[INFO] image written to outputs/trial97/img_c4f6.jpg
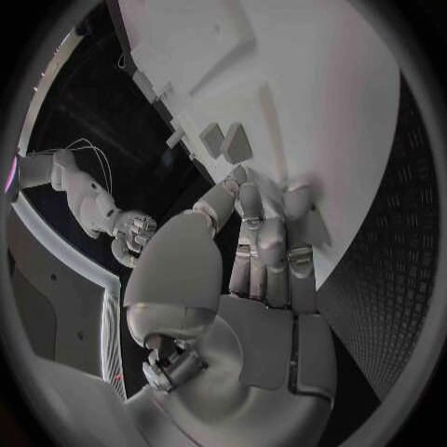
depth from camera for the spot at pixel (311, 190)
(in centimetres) about 6.5 centimetres
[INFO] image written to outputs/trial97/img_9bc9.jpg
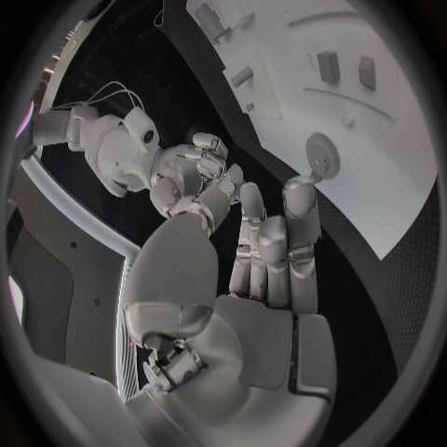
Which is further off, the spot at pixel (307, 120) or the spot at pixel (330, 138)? the spot at pixel (307, 120)
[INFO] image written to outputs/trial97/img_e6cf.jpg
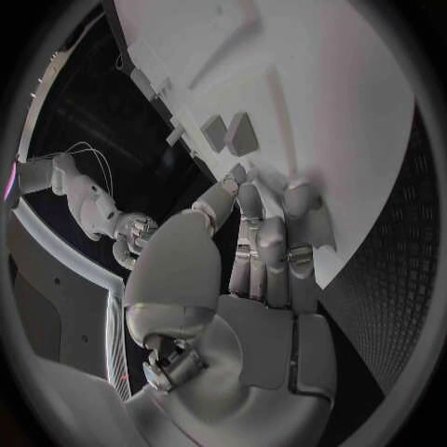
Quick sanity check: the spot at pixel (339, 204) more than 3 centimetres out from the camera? yes
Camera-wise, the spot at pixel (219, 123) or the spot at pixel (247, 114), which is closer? the spot at pixel (247, 114)
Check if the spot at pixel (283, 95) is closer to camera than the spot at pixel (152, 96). yes
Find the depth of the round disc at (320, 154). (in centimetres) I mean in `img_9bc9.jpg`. about 14.1 centimetres
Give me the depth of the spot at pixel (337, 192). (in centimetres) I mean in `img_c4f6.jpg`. about 4.8 centimetres
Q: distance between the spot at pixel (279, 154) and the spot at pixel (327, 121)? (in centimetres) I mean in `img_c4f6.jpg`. about 3.4 centimetres
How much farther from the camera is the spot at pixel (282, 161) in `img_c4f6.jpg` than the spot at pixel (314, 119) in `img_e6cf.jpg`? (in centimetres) 3.1 centimetres
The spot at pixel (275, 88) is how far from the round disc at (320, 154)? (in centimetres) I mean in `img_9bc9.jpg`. about 11.1 centimetres
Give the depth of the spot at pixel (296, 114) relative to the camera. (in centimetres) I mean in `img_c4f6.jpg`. about 4.2 centimetres
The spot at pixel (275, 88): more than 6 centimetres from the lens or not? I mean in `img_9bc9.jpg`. yes
